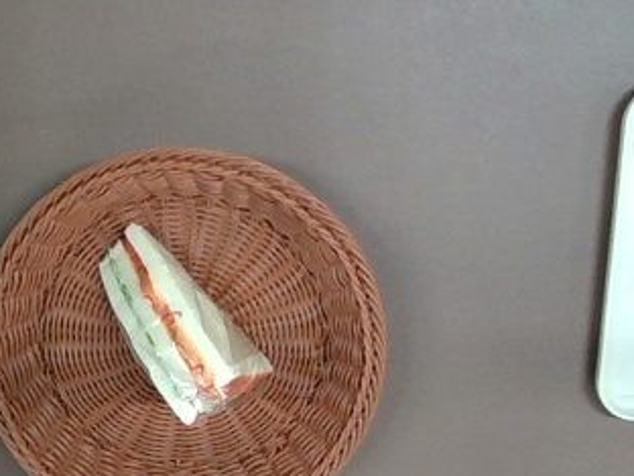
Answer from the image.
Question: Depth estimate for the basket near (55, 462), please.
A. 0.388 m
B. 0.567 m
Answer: B

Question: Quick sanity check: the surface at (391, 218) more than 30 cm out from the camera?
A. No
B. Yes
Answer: B

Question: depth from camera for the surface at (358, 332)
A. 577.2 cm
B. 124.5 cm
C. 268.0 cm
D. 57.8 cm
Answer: D

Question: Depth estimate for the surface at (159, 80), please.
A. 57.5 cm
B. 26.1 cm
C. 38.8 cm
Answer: A

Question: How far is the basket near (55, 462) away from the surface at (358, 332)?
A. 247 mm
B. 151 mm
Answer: A

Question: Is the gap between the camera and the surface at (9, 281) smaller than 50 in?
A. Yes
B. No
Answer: A

